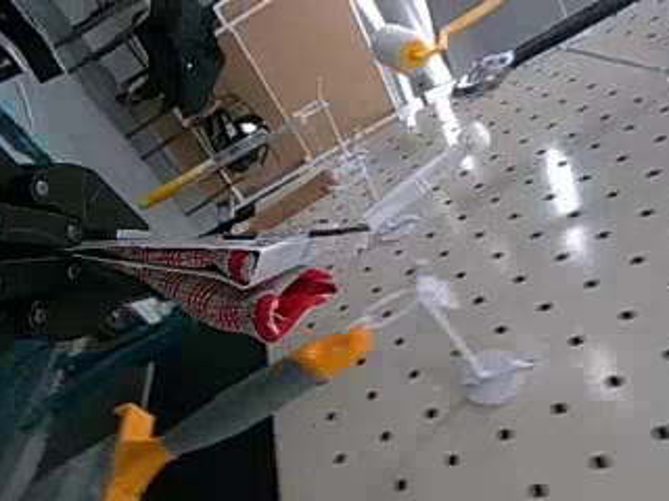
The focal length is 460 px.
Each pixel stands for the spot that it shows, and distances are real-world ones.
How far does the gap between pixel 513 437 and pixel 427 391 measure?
0.054 meters

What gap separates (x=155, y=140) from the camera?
3368 millimetres

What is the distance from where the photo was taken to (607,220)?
294mm

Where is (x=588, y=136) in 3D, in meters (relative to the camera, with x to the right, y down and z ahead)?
(0.206, -0.092, 0.366)

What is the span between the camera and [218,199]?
3.326 m

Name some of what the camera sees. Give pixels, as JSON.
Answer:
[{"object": "gloves", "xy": [300, 295]}]

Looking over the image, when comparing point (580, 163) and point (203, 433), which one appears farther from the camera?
point (580, 163)

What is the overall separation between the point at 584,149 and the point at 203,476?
45.7cm

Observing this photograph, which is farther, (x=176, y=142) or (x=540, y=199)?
(x=176, y=142)

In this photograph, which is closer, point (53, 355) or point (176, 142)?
point (53, 355)

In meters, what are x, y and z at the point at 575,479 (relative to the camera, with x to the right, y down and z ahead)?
(0.105, 0.100, 0.198)

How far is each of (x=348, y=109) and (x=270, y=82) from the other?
0.622 metres

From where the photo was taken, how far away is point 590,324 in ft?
0.811

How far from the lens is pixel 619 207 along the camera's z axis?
0.974 feet

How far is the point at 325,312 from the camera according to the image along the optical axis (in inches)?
14.22

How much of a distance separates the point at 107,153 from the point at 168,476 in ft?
8.074

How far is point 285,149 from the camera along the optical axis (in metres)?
3.647

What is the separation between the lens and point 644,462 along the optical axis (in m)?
0.190
